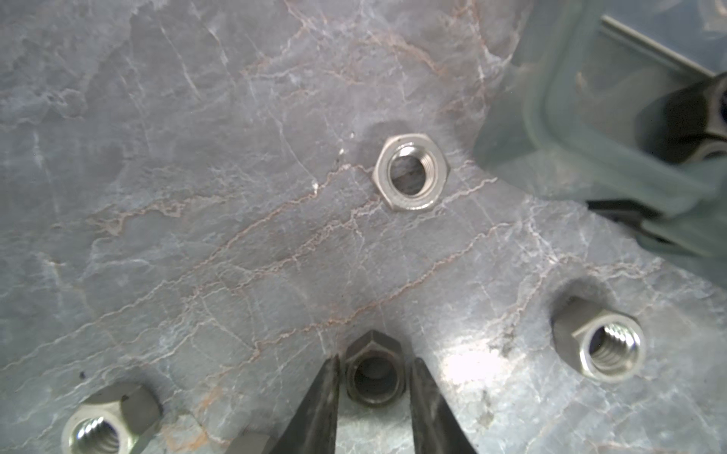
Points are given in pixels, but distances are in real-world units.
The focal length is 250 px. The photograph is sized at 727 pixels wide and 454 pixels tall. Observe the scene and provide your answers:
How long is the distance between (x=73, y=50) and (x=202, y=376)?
0.12 meters

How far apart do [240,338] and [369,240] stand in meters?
0.06

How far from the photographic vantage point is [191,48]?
9.3 centimetres

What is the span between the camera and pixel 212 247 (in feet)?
0.32

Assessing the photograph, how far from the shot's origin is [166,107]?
94 mm

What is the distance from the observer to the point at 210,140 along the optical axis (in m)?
0.10

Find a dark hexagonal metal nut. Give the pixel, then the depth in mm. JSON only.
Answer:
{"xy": [374, 373], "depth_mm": 96}

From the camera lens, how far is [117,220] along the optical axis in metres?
0.10

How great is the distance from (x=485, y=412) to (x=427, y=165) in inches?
3.64

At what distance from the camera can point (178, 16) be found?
9.3 cm

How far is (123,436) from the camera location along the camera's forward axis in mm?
87

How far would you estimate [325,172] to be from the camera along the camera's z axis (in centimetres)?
9.6

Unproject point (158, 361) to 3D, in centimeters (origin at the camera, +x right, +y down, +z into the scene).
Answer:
(-8.3, 5.0, 9.8)

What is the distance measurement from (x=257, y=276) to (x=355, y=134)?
0.06 m

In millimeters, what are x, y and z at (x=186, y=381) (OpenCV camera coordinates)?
(-72, 57, 98)
